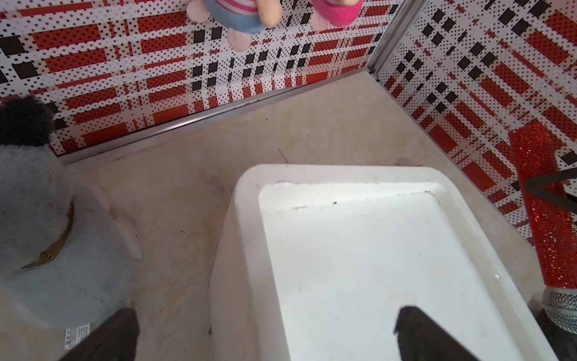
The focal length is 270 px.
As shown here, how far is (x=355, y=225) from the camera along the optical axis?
203mm

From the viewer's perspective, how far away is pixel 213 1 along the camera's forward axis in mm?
297

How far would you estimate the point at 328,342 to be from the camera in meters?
0.160

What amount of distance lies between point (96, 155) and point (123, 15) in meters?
0.218

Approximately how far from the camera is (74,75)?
0.344 meters

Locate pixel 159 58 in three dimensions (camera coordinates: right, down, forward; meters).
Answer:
(-0.203, -0.180, 0.405)

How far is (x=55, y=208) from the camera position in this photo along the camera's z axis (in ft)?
0.719

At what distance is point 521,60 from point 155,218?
2.369 ft

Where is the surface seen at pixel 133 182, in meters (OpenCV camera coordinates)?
(-0.246, 0.003, 0.414)

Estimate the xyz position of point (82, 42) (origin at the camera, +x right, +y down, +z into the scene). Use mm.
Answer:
(-261, -162, 317)

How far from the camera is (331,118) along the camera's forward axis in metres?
0.616

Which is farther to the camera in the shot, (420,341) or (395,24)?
(395,24)

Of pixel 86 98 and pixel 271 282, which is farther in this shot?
pixel 86 98

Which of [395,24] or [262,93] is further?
[395,24]

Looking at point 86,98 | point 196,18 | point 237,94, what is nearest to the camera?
point 196,18

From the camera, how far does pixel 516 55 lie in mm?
563

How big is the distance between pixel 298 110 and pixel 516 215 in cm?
55.0

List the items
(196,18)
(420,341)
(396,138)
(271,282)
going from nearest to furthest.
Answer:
(420,341), (271,282), (196,18), (396,138)

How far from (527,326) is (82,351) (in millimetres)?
255

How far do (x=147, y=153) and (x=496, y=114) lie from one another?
717 mm

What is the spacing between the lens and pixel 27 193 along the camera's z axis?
0.194 metres

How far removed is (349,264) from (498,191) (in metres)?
0.673

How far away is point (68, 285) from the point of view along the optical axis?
0.844ft
